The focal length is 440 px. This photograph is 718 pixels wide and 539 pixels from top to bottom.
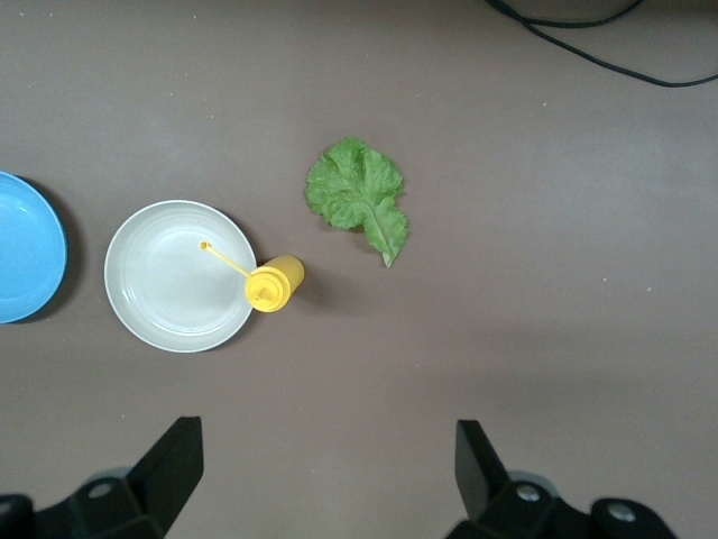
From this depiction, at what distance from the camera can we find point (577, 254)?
589mm

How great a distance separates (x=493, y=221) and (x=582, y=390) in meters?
0.27

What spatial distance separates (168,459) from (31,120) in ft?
2.04

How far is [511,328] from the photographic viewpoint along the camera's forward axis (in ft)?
1.97

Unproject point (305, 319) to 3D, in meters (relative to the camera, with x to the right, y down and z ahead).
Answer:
(-0.076, 0.066, 0.594)

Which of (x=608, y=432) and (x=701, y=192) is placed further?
(x=608, y=432)

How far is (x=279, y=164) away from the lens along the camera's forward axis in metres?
0.57

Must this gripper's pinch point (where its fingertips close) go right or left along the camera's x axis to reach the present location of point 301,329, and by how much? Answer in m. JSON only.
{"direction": "left", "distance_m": 0.072}

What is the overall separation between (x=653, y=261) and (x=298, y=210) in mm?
489

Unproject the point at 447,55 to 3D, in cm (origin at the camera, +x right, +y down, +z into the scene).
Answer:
(11.0, -27.7, 55.5)

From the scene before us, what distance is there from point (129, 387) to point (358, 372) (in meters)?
0.32

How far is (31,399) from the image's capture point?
0.60 m

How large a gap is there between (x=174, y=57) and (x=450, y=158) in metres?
0.38

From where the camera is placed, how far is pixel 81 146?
1.837 feet

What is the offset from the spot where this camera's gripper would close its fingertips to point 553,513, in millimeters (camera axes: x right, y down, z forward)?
(55, -4, -65)

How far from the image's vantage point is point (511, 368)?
607 mm

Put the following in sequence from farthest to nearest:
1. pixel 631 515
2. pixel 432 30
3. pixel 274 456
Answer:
pixel 274 456, pixel 432 30, pixel 631 515

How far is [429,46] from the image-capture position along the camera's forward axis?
0.55 m

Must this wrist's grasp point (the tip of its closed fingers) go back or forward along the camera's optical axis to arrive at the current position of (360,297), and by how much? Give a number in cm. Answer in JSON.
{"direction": "forward", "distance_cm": 42.8}

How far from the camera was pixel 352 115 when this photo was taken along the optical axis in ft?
1.85

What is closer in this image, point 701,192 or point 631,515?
point 631,515

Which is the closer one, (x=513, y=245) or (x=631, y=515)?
(x=631, y=515)

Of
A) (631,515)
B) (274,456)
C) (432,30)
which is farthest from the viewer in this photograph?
(274,456)

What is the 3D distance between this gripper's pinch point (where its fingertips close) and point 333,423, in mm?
476

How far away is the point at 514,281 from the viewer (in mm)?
592

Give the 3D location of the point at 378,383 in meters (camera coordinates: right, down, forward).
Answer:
(0.024, 0.156, 0.606)

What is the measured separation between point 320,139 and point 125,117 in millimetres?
254
